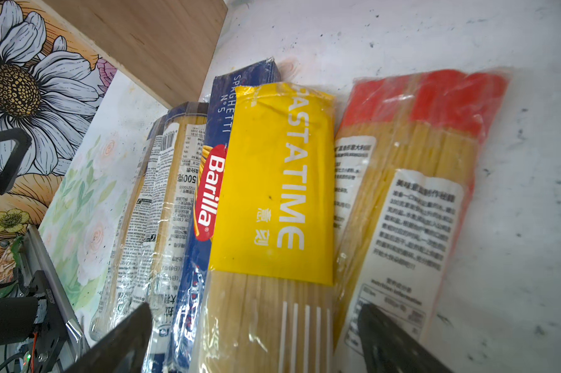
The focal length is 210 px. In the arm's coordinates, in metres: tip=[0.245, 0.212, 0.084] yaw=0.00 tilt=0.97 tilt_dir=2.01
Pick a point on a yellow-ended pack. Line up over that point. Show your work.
Yellow-ended pack: pixel (268, 292)
Where the gripper would land: (278, 310)
Error right in the picture: about -0.005 m
Error up in the picture: about 0.008 m
Picture right, in the arm's axes = (cos(yaw), sin(yaw)) = (cos(0.00), sin(0.00)) = (1.000, 0.000)
Picture up, in the arm's axes = (-sin(yaw), cos(yaw)) = (0.000, 1.000)
Move = error right * picture right + error up * picture up = -0.005 * (1.000, 0.000) + 0.008 * (0.000, 1.000) = (-0.005, 0.008) m
New position = tip + move = (0.245, 0.212) + (-0.005, 0.008) = (0.240, 0.220) m
Distance to move = sqrt((-0.005)^2 + 0.008^2) = 0.009 m
Already lined up (within 0.02 m)? 0.009 < 0.02, so yes
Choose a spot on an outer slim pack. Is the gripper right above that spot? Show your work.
Outer slim pack: pixel (258, 74)
Where the gripper would land: (278, 310)
Error right in the picture: about -0.022 m
Error up in the picture: about 0.197 m
Picture right, in the arm's axes = (cos(yaw), sin(yaw)) = (cos(0.00), sin(0.00)) = (1.000, 0.000)
Picture up, in the arm's axes = (-sin(yaw), cos(yaw)) = (0.000, 1.000)
Move = error right * picture right + error up * picture up = -0.022 * (1.000, 0.000) + 0.197 * (0.000, 1.000) = (-0.022, 0.197) m
New position = tip + move = (0.245, 0.212) + (-0.022, 0.197) = (0.223, 0.409) m
Distance to move = sqrt((-0.022)^2 + 0.197^2) = 0.198 m
Lined up (within 0.02 m)? 0.198 >= 0.02, so no
